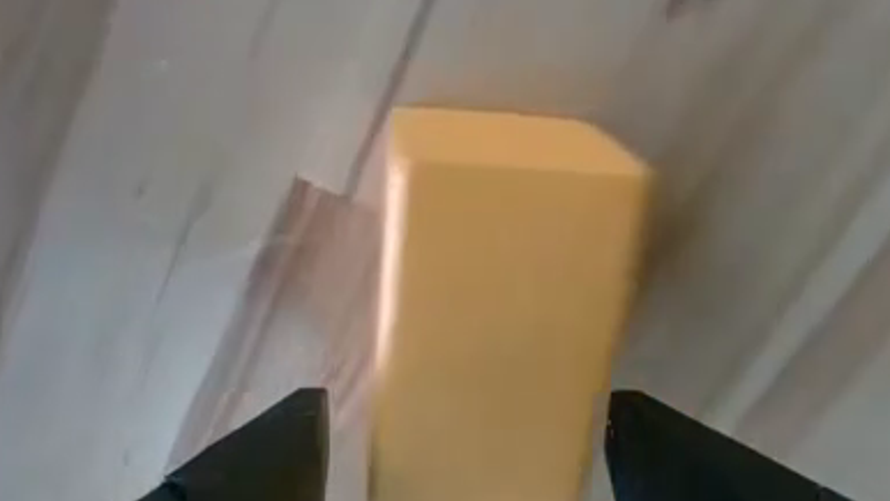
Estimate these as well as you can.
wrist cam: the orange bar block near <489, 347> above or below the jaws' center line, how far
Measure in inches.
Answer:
up: 0.7 inches
